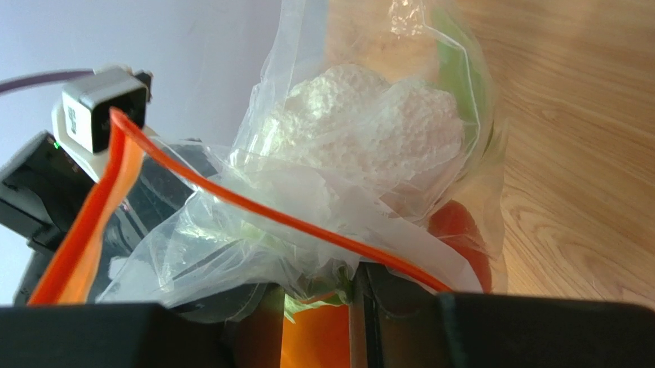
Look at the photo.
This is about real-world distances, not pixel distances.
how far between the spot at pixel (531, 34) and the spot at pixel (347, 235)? 20.4 centimeters
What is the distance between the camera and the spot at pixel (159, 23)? 51.3 centimeters
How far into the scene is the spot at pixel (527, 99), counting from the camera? 23.8 centimeters
